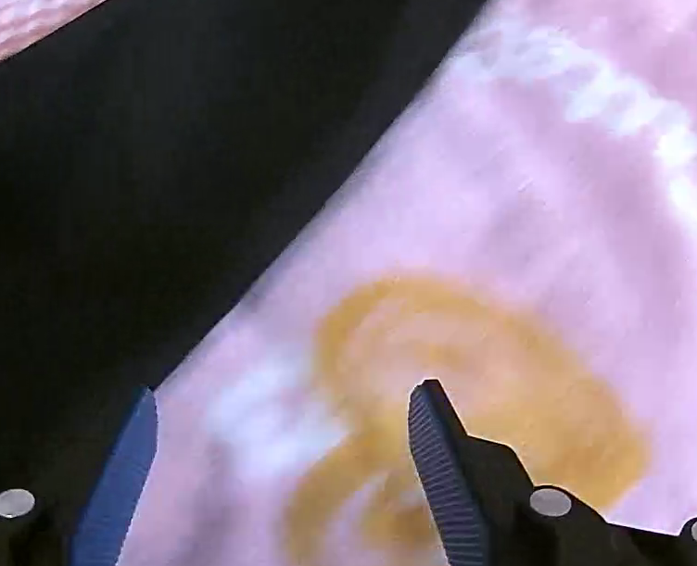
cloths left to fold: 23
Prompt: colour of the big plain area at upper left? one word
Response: Black

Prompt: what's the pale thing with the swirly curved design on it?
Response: patterned fabric

Prompt: What depth does the camera see the pink patterned blanket located at (x=652, y=195) at? Answer in cm. Format: JSON
Response: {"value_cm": 20.8}

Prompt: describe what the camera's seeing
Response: A close-up of pink fabric with mustard-yellow and white markings beside a large black area, with two gripper fingers at the bottom of the frame.

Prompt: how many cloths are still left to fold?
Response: There are 23 cloths left to fold.

